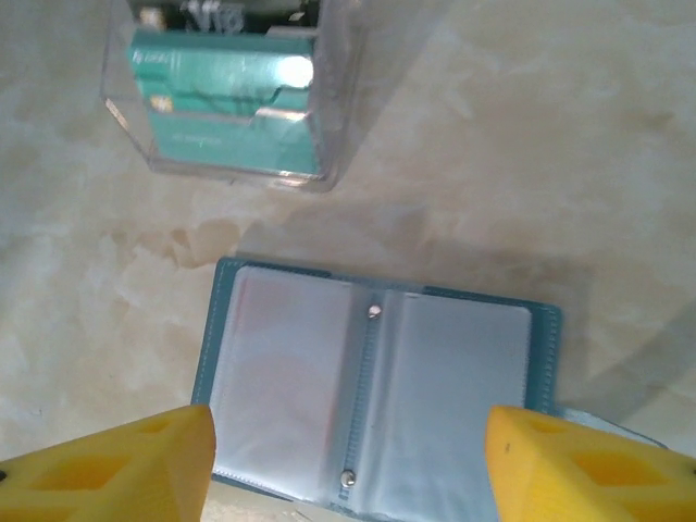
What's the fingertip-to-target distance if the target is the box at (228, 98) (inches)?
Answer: 6.1 inches
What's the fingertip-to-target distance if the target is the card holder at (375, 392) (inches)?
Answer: 3.7 inches
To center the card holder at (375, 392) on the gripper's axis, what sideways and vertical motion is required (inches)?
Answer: right 0.5 inches, down 2.2 inches
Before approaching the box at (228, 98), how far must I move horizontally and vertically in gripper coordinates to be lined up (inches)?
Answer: left 2.1 inches, up 2.2 inches
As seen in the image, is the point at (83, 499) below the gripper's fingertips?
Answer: yes
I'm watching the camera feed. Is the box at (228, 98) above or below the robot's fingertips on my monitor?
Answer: above
